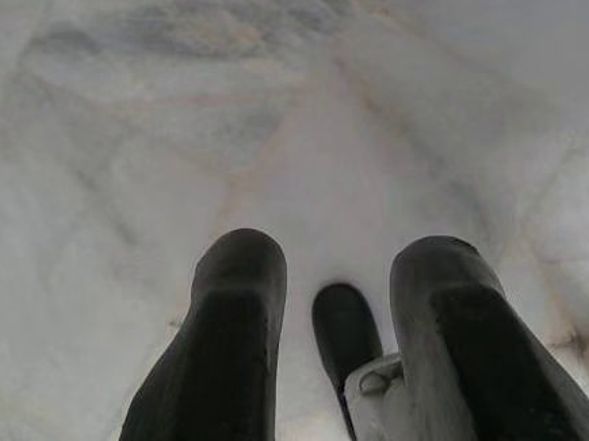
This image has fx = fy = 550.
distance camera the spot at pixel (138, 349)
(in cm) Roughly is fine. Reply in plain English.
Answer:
The image puts the spot at pixel (138, 349) at a depth of 63 cm.
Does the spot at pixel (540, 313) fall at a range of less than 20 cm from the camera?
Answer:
No.
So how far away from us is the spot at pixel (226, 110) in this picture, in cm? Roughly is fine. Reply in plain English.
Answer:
The spot at pixel (226, 110) appears at a camera distance of 63 cm.
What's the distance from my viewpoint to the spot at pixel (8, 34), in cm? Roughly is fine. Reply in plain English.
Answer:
The spot at pixel (8, 34) has a depth from the camera of 65 cm.
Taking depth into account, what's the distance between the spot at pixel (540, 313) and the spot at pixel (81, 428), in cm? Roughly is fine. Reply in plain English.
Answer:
Between the spot at pixel (540, 313) and the spot at pixel (81, 428), the distance is 55 cm.
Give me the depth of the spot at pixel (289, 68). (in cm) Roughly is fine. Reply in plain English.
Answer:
The spot at pixel (289, 68) is at a depth of 63 cm.
